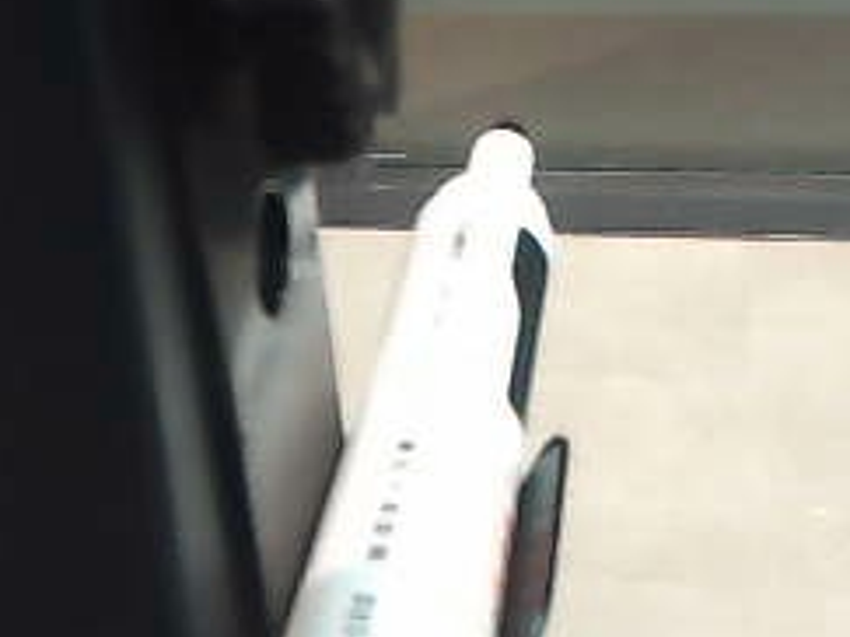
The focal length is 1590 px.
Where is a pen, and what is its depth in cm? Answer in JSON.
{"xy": [393, 600], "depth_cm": 10.5}
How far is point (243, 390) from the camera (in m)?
0.105
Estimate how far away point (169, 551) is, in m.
0.099
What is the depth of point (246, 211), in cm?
10.4
